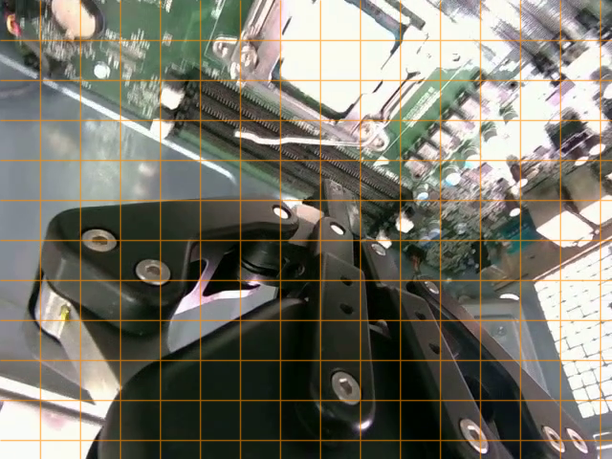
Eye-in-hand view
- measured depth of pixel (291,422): 6 centimeters
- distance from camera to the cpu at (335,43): 17 centimeters
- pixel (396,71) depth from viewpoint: 18 centimeters
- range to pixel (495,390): 10 centimeters
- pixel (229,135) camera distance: 22 centimeters
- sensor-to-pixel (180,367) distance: 6 centimeters
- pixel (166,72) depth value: 20 centimeters
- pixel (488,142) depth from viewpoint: 19 centimeters
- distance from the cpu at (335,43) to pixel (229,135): 8 centimeters
